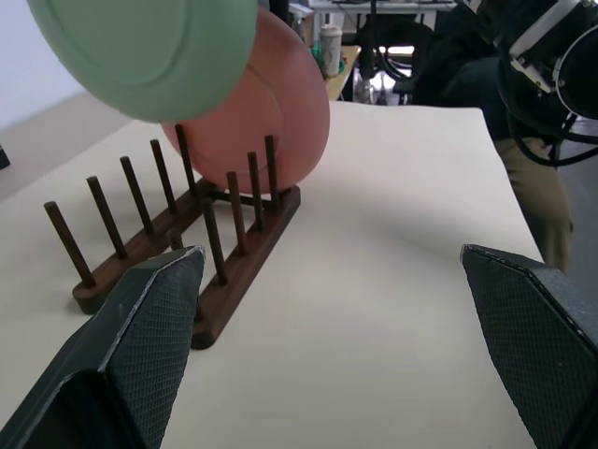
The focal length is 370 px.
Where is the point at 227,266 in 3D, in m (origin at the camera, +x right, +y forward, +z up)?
(-0.060, 0.315, -0.034)

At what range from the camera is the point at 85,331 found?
0.205ft

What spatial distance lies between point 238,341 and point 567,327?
0.764 feet

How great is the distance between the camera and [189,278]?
0.298 ft

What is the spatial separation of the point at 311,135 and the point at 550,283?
11.23 inches

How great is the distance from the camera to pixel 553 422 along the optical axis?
0.065 meters

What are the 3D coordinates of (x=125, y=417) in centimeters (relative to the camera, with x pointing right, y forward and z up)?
(-2.9, 6.0, -3.2)

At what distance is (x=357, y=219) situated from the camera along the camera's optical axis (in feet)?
1.254

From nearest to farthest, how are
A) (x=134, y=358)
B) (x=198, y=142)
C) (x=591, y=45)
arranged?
(x=134, y=358)
(x=591, y=45)
(x=198, y=142)

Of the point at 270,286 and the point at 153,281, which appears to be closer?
the point at 153,281

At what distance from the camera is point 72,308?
29.6 cm

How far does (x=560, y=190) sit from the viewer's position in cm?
84.4

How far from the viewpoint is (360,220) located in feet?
1.253

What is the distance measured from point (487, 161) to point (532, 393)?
18.51 inches

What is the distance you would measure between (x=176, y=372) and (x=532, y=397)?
2.87 inches

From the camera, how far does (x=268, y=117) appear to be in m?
0.330

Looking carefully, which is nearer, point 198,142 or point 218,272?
point 218,272
